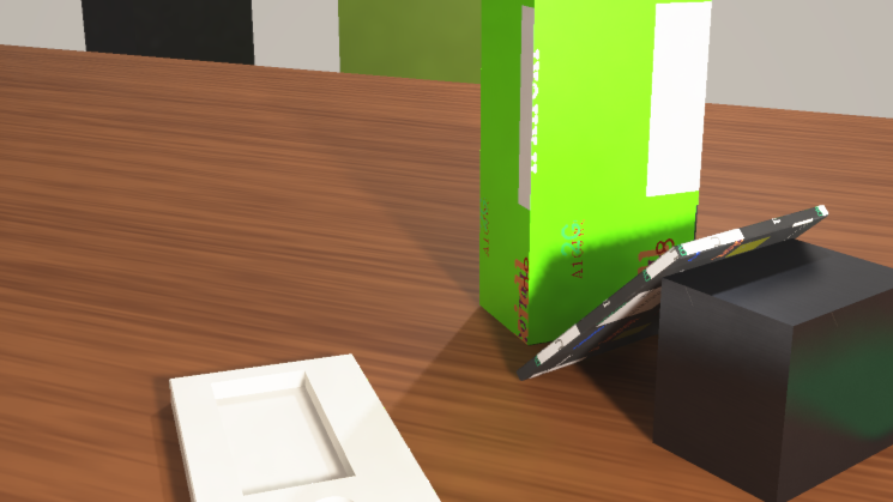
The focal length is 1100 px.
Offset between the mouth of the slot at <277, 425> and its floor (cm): 0.6
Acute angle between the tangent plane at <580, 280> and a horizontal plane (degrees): 90
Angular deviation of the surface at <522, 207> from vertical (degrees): 0
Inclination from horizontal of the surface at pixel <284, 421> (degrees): 0
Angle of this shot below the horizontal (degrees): 19
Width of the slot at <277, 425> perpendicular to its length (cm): 3.2
